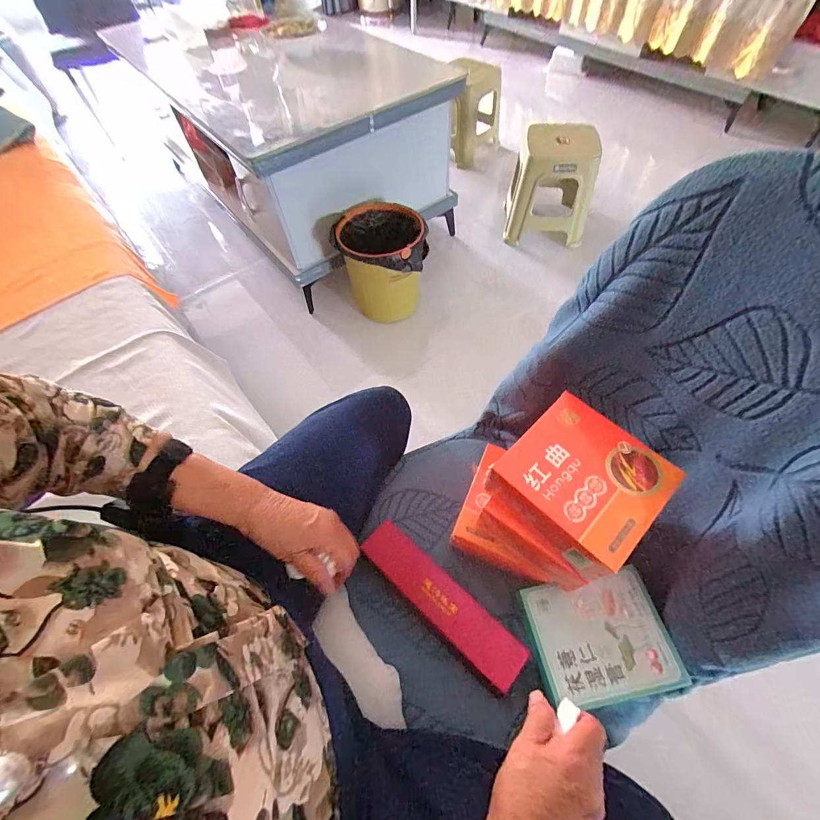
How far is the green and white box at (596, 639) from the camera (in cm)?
41.3
